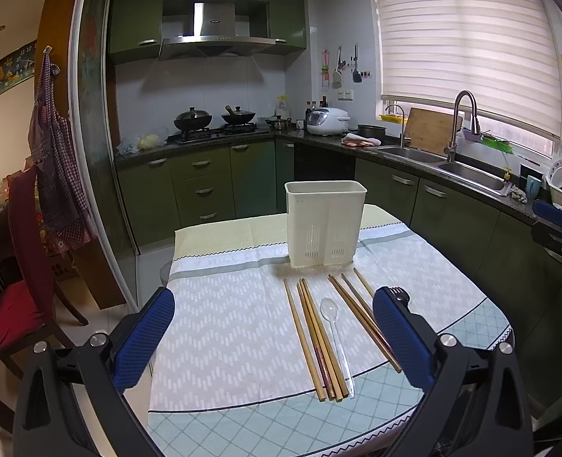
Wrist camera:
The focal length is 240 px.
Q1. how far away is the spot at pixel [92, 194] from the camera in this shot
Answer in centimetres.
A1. I'd say 77.9 centimetres.

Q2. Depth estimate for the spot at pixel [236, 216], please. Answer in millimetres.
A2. Roughly 2081 millimetres.

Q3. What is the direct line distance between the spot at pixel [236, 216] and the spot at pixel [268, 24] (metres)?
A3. The distance is about 1.808 metres.

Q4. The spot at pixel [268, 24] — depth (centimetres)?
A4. Depth: 155.6 centimetres.

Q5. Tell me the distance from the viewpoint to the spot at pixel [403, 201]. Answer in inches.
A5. 40.9 inches, roughly.

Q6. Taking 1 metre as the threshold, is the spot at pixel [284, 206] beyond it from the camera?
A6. yes

